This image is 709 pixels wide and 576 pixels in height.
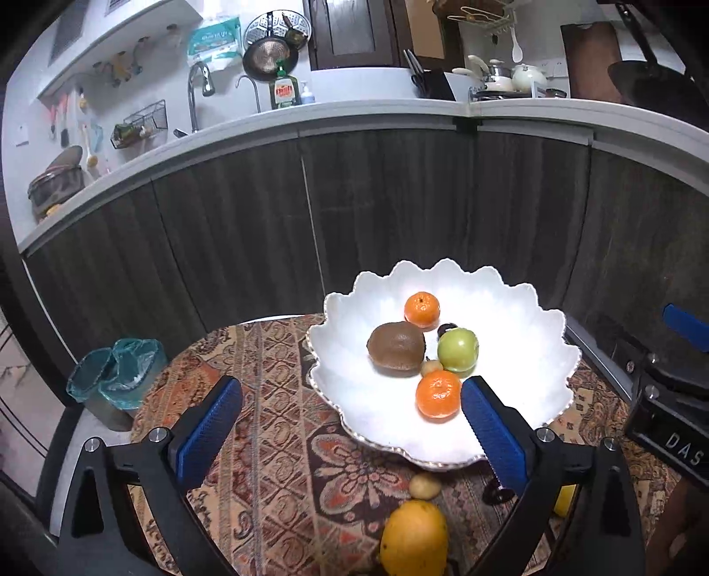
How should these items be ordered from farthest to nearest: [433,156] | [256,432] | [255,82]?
1. [255,82]
2. [433,156]
3. [256,432]

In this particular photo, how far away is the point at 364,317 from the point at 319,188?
1.331ft

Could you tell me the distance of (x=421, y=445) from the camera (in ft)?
0.691

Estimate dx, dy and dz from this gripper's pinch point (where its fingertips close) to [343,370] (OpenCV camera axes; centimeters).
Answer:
(-0.8, 3.7, 14.8)

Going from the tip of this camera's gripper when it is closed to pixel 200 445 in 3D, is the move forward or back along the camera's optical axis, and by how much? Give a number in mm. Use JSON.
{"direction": "back", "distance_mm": 64}

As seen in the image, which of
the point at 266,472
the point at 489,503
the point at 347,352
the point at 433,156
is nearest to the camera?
the point at 489,503

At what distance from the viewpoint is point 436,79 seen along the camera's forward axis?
810 mm

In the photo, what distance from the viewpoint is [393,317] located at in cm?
35.7

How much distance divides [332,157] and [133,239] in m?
0.594

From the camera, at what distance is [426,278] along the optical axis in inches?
14.43

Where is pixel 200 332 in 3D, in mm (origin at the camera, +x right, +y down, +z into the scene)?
(-484, 102, 779)

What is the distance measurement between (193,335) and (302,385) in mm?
668

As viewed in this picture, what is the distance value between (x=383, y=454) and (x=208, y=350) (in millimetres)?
282

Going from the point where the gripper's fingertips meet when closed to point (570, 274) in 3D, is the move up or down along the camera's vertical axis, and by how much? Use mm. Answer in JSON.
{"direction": "up", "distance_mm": 83}

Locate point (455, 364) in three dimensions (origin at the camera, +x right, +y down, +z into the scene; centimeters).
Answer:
(10.6, 6.5, 25.7)

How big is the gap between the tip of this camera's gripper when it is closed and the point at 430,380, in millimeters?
136

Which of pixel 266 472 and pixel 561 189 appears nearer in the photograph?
pixel 266 472

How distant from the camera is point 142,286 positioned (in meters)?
0.655

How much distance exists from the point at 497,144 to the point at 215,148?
65.3cm

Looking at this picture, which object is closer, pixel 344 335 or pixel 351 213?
pixel 344 335

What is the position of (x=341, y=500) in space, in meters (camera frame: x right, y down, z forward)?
(-0.008, 0.168, 0.186)

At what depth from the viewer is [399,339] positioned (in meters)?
0.272

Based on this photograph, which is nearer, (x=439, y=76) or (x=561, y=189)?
(x=561, y=189)

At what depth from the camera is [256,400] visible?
281 millimetres

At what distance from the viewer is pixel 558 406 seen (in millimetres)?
164

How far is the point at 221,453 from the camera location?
0.223m

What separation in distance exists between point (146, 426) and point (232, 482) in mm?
149
